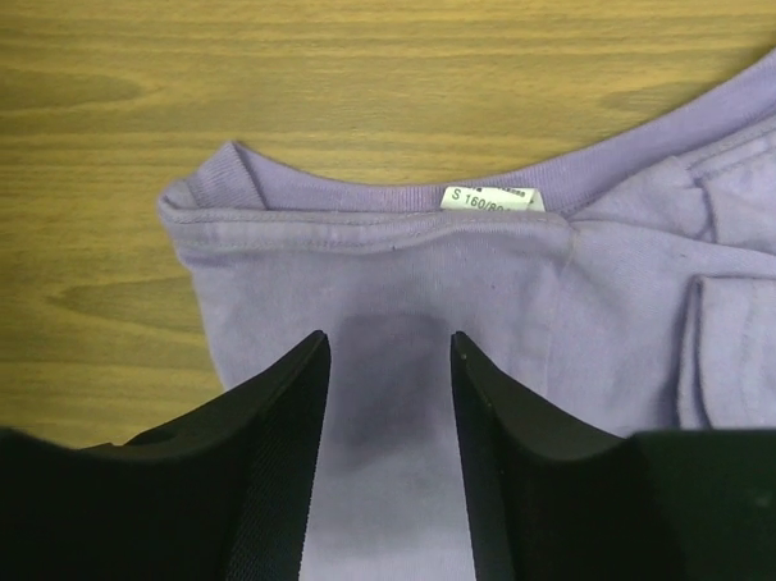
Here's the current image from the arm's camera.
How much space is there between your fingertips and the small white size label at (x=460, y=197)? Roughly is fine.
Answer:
0.05m
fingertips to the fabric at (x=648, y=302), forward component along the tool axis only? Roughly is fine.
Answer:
0.01m
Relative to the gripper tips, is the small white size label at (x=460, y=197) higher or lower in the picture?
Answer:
higher
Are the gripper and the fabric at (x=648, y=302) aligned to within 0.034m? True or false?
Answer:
false
